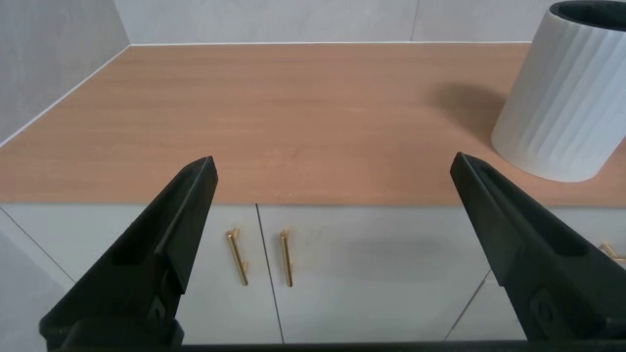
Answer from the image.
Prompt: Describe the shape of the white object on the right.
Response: A ribbed, roughly cylindrical cup shape

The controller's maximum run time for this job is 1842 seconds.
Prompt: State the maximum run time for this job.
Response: 1842 seconds

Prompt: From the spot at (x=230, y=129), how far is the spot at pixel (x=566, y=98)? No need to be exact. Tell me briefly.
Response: Straight line: 487 millimeters.

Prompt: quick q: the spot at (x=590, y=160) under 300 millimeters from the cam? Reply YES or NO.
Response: NO

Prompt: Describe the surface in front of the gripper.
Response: It is a brown, wood-look countertop above pale cabinet doors.

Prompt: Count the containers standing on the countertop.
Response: There is one container on the countertop.

